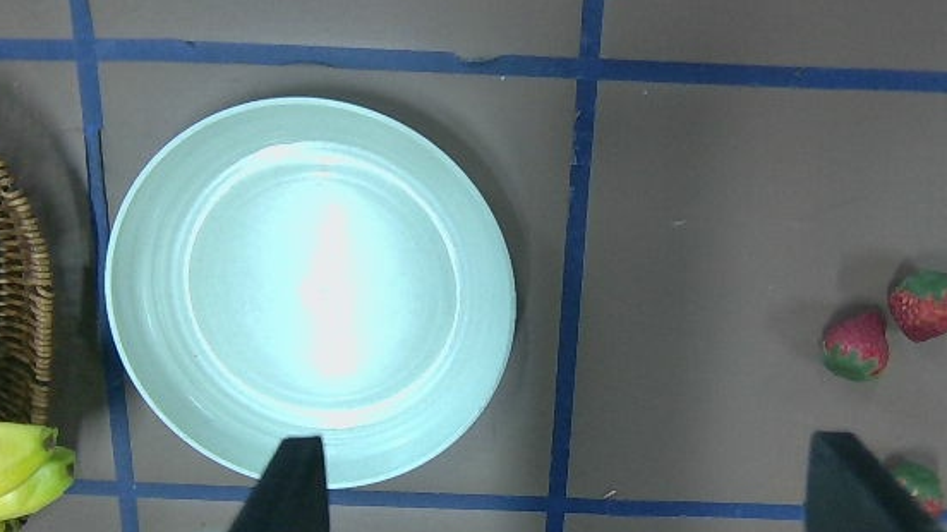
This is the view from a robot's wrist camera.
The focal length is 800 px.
(1) Of two statements, 'the strawberry seen at 923,302 is left of the centre' and 'the strawberry seen at 923,302 is right of the centre', which is true, the first or the second?
(1) the second
(2) the first
Solution: 1
(2) Pulling the strawberry seen at 923,302 to centre it in the picture: is the leading edge its right or left side?
(1) right
(2) left
Solution: 2
